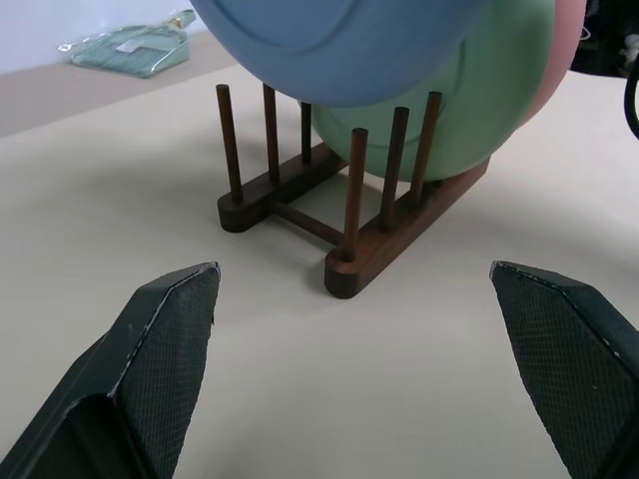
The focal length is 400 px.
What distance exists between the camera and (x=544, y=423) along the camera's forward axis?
80mm

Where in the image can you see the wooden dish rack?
(339,205)

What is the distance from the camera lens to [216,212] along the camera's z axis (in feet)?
0.944

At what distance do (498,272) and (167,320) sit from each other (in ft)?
0.261

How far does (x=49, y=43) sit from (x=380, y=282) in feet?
1.980

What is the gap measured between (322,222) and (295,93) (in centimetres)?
10.6

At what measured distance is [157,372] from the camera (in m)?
0.066

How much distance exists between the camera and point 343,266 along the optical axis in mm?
218

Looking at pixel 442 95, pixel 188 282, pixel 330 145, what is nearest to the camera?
pixel 188 282

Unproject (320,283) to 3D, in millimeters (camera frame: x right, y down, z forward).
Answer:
(1, 25, 235)

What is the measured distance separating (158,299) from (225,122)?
179mm

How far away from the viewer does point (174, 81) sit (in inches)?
20.12

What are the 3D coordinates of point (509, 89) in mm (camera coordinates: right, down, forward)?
(101, -81, 209)

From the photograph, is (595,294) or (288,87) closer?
(595,294)

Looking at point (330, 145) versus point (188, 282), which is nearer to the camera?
point (188, 282)

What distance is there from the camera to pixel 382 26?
0.480ft

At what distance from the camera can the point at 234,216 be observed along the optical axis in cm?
26.1

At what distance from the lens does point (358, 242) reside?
9.22 inches
